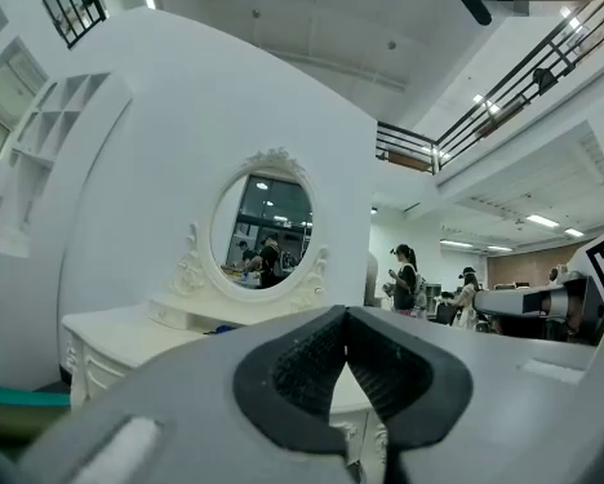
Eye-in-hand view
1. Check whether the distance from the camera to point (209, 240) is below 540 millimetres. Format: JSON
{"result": false}
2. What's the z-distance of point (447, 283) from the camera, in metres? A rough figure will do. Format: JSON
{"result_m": 4.09}
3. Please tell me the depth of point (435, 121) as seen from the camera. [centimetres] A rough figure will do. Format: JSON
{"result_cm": 360}
